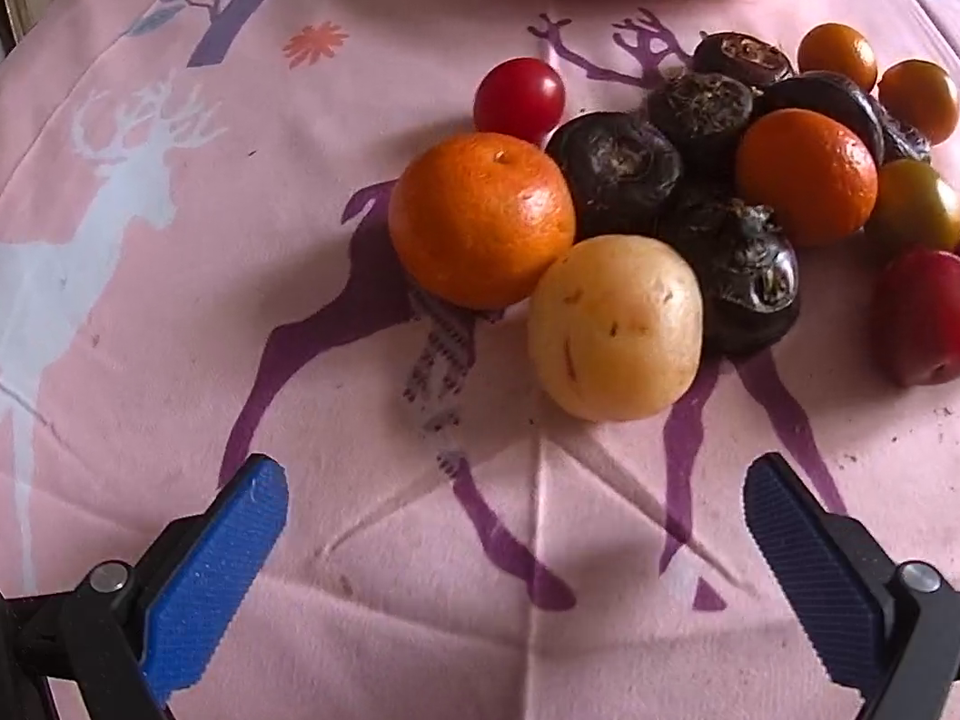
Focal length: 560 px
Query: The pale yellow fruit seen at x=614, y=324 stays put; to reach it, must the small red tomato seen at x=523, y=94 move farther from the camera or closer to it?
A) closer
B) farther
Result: A
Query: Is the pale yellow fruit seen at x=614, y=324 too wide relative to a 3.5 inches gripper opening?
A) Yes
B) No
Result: B
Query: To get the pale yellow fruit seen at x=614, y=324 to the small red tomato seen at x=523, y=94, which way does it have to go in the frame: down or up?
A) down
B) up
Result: B
